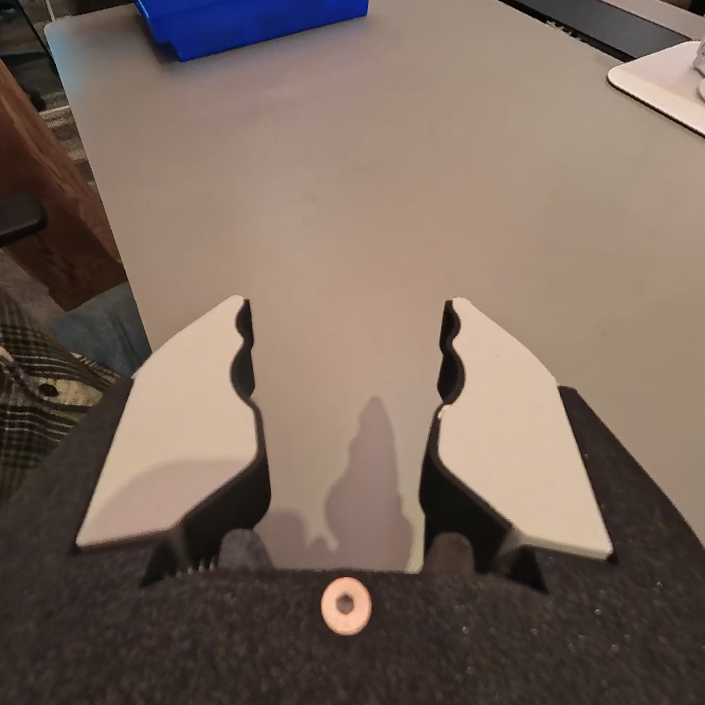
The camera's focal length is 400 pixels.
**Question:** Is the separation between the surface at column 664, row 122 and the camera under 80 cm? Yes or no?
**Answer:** Yes.

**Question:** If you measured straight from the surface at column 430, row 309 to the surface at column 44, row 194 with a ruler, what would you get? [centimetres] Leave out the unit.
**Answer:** 81.5

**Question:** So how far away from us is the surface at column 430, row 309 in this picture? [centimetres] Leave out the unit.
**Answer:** 28.5

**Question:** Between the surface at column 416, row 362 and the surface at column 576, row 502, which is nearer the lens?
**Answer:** surface at column 576, row 502

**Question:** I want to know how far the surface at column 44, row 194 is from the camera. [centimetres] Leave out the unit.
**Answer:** 72.7

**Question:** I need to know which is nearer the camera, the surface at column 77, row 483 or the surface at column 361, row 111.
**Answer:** surface at column 77, row 483

